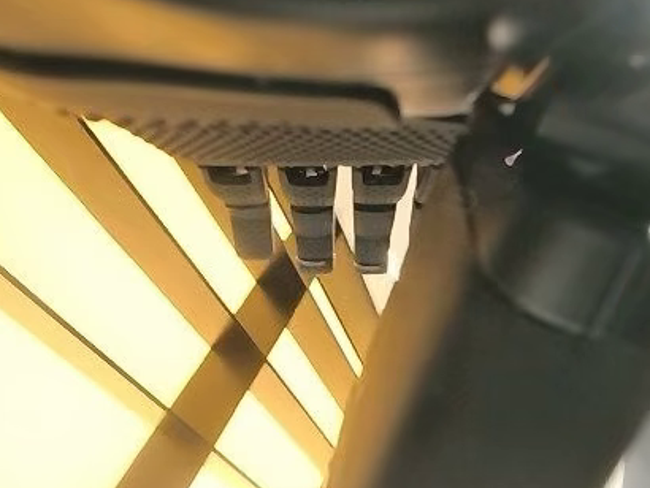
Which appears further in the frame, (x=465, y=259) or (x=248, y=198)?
(x=248, y=198)

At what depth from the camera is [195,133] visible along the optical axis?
7.6 cm

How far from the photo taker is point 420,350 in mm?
60

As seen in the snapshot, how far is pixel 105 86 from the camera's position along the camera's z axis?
0.067 meters

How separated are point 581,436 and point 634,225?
2.7 centimetres

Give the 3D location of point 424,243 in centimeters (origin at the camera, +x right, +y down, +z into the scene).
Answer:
(1.4, 0.0, 6.6)

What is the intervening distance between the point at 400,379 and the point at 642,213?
0.115ft

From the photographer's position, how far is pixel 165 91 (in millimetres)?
67

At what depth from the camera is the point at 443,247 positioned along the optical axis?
0.061 metres

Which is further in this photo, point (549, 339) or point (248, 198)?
point (248, 198)

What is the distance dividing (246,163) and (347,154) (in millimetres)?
19

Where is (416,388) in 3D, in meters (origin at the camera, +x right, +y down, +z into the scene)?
(0.012, 0.019, 0.060)

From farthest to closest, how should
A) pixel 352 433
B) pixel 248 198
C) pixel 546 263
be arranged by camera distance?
pixel 248 198, pixel 352 433, pixel 546 263

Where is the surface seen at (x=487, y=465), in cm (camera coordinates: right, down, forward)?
(2.1, 2.9, 6.0)

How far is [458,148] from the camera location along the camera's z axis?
6.2 cm

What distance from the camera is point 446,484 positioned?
2.42 inches

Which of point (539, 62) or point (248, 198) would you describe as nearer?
point (539, 62)

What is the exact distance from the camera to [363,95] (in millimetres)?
61

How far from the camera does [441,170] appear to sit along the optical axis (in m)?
0.066

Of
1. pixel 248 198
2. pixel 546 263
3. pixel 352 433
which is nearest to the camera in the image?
pixel 546 263

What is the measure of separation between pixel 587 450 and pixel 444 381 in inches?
0.80

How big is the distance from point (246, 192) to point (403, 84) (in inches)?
3.43
